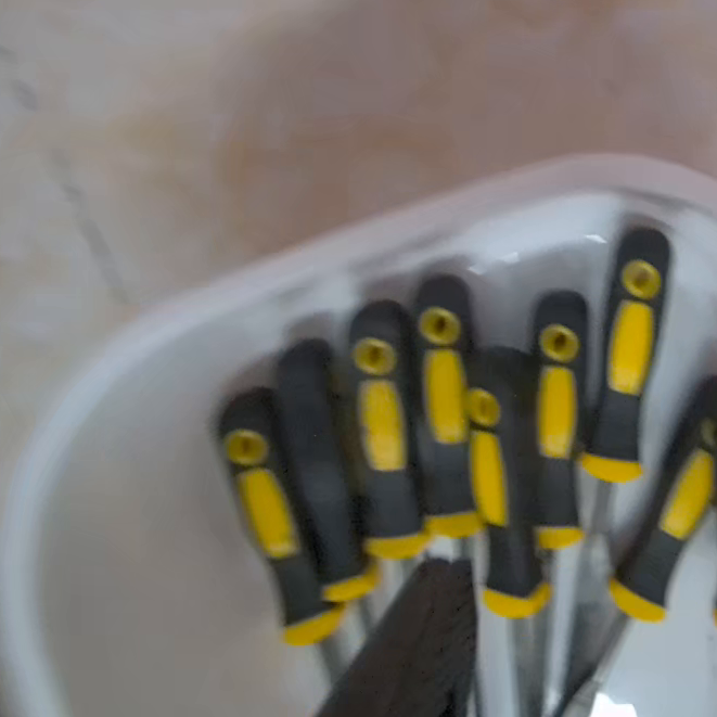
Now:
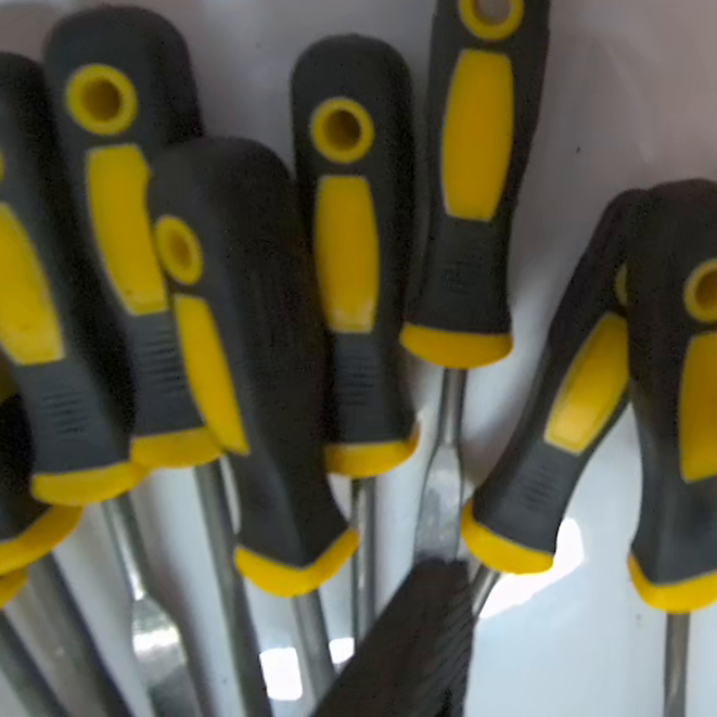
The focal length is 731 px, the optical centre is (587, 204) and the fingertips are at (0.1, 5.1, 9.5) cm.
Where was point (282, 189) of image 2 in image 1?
[530, 374]
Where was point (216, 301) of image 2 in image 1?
[502, 434]
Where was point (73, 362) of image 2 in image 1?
[404, 471]
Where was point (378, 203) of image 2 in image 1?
[577, 383]
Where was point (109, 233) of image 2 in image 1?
[434, 398]
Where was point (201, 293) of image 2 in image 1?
[493, 430]
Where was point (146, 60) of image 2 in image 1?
[465, 310]
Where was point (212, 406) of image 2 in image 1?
[485, 495]
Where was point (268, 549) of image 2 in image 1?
[503, 587]
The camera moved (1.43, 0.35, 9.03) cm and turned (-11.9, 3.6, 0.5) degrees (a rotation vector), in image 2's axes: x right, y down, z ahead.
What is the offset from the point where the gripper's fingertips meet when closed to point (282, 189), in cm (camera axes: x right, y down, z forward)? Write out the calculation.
In image 1: (530, 374)
Lens distortion: small
With the camera's turn undone = (530, 374) rotated by (11.9, -3.6, -0.5) degrees = (486, 220)
Disparity in x = 486 - 282 = 204 px
Pixels from centre = 486 - 587 = -101 px
Depth = (focal length · move right - pixels from centre · move ahead) / disparity = (731 · 1.43 - (-101) · 9.03) / 204 = (1045.33 - (-912.03)) / 204 = 1957.36 / 204 = 9.6 cm
Right of the camera = (x - centre x) · depth / focal length = (282 - 587) · 9.6 / 731 = -4.0 cm
Down from the camera = (y - centre y) · depth / focal length = (189 - 204) · 9.6 / 731 = -0.2 cm
From the fingertips = (right, down, depth) - fingertips = (-4.0, -0.2, 9.6) - (0.1, 5.1, 9.5) = (-4.1, -5.3, 0.1) cm
Is that point where the fingertips would close? no
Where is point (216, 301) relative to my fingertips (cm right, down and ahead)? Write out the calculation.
In image 1: (502, 434)
Lens distortion: small
With the camera's turn undone = (502, 434) rotated by (11.9, -3.6, -0.5) degrees = (461, 277)
Disparity in x = 461 - 216 = 245 px
Pixels from centre = 461 - 587 = -126 px
Depth = (focal length · move right - pixels from centre · move ahead) / disparity = (731 · 1.43 - (-126) · 9.03) / 245 = (1045.33 - (-1137.78)) / 245 = 2183.11 / 245 = 8.9 cm
Right of the camera = (x - centre x) · depth / focal length = (216 - 587) · 8.9 / 731 = -4.5 cm
Down from the camera = (y - centre y) · depth / focal length = (301 - 204) · 8.9 / 731 = 1.2 cm
From the fingertips = (right, down, depth) - fingertips = (-4.5, 1.2, 8.9) - (0.1, 5.1, 9.5) = (-4.6, -3.9, -0.6) cm
Is that point where the fingertips would close? no
